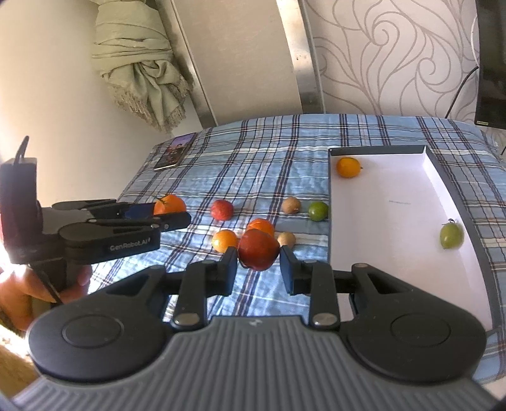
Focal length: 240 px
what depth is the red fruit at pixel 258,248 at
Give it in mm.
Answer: 136 mm
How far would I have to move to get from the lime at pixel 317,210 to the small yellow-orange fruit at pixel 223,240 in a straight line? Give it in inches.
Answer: 5.0 in
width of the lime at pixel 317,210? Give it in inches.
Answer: 1.1 in
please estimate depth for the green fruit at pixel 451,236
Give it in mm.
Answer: 195 mm
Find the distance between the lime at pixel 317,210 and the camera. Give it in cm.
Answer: 29.9 cm
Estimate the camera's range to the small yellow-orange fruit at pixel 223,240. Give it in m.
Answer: 0.297 m
